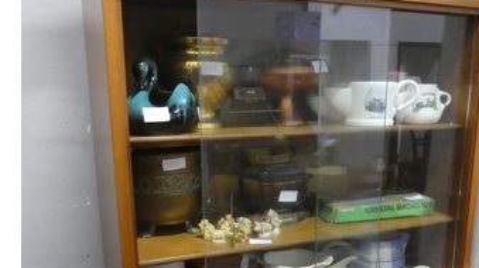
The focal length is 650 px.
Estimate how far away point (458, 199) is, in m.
1.39
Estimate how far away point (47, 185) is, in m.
1.32
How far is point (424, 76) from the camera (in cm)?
136.5
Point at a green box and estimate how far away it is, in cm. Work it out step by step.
Position in the image: (377, 208)
Opposite edges: (320, 213), (433, 203)
Size in pixels = sqrt((433 - 320)**2 + (213 - 203)**2) = 113 px
Real size ~ 24.3 cm
Distance = focal length * real size / size in pixels = 650 * 24.3 / 113 = 139.8 cm
